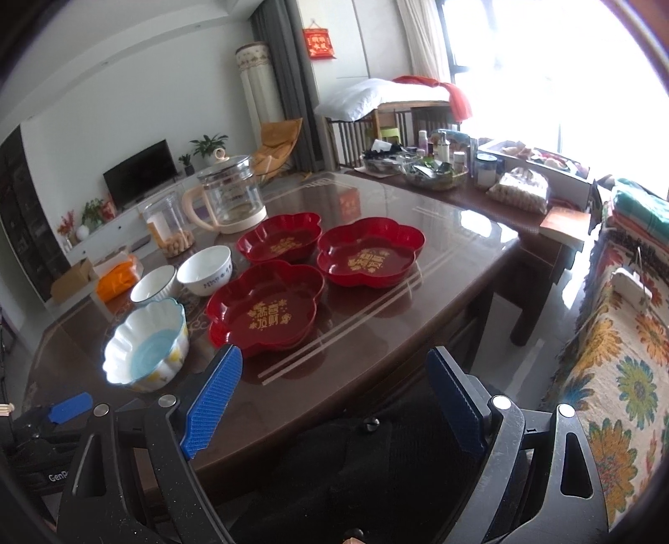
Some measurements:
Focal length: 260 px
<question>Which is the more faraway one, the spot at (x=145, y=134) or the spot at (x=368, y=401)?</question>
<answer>the spot at (x=145, y=134)</answer>
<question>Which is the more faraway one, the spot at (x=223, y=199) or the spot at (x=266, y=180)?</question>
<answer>the spot at (x=266, y=180)</answer>
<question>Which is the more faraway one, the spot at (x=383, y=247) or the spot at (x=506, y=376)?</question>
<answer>the spot at (x=506, y=376)</answer>
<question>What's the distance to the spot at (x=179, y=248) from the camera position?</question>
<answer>0.61m</answer>
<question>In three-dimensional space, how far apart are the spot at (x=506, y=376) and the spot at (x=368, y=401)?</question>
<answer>0.66m</answer>
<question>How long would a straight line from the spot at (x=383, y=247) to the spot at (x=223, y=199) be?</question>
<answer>0.42m</answer>
